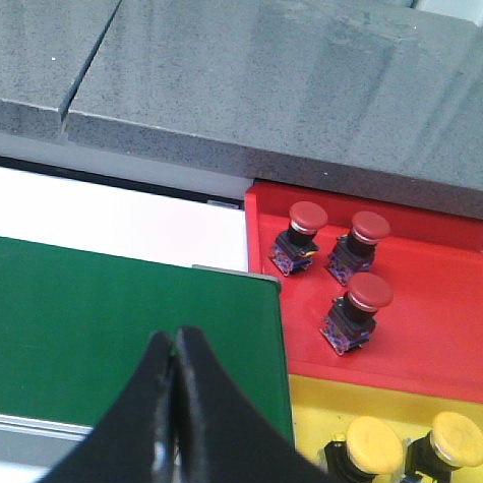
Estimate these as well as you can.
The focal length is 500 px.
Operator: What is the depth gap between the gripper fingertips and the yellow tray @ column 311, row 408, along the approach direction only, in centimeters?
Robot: 24.8 cm
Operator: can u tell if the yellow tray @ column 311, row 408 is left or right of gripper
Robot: right
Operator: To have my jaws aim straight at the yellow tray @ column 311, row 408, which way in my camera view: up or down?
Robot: down
